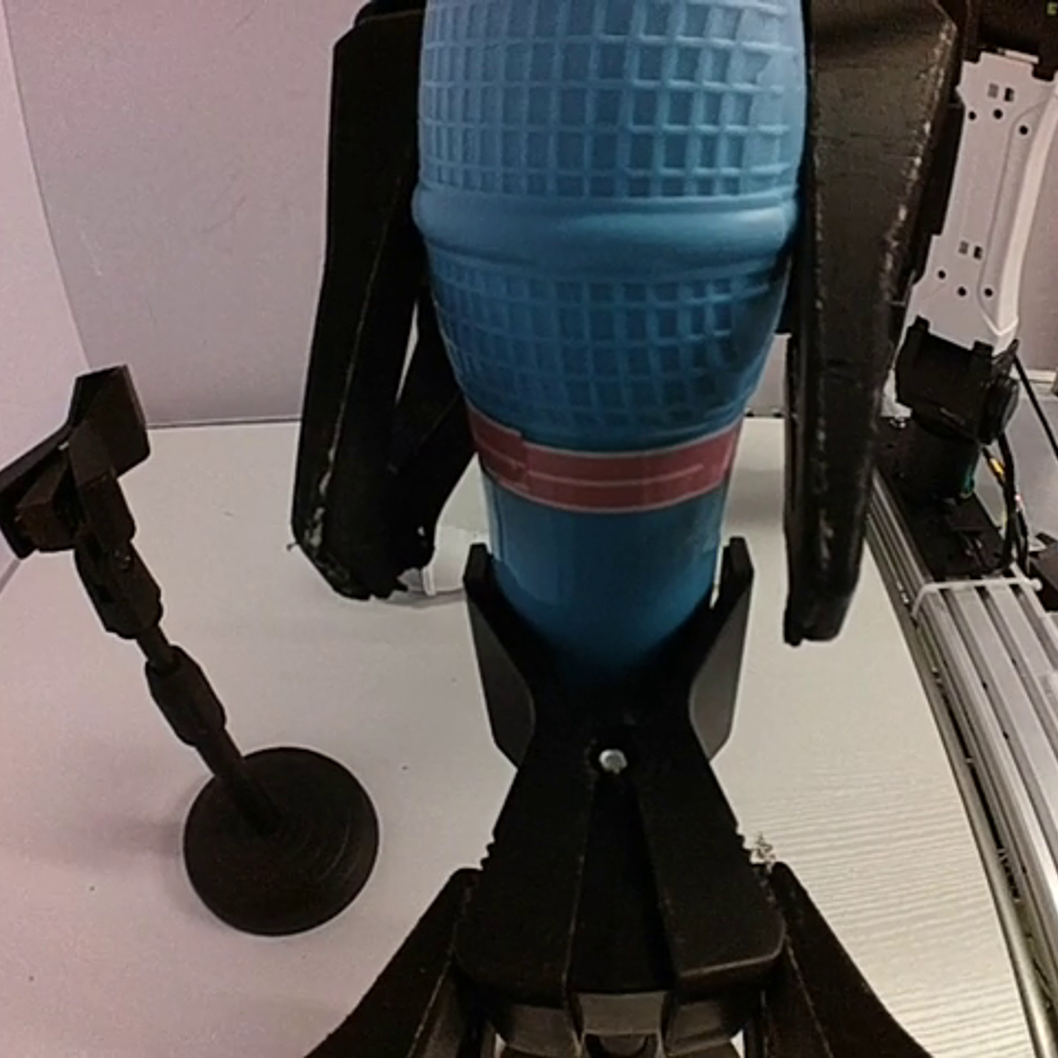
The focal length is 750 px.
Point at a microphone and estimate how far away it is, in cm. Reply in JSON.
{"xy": [613, 142], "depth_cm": 6.2}
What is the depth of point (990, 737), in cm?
39.6
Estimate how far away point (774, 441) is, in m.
0.647
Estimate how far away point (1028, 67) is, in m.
0.338
